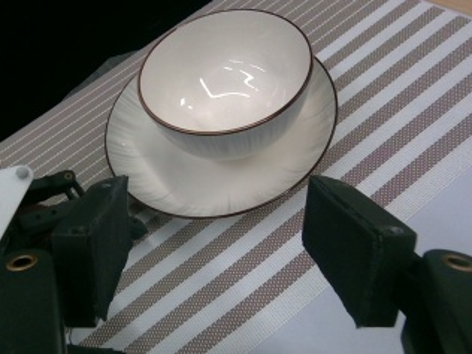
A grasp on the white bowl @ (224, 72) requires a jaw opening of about 11.3 cm.
